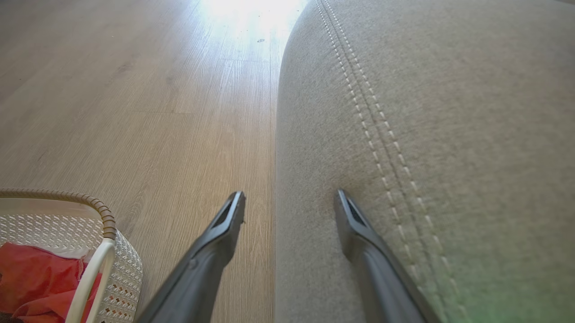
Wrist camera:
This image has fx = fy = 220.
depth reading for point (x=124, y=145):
492 millimetres.
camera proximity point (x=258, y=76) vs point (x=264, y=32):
Point (x=258, y=76).
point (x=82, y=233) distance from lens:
276 millimetres.
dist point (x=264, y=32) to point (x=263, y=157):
597 millimetres.
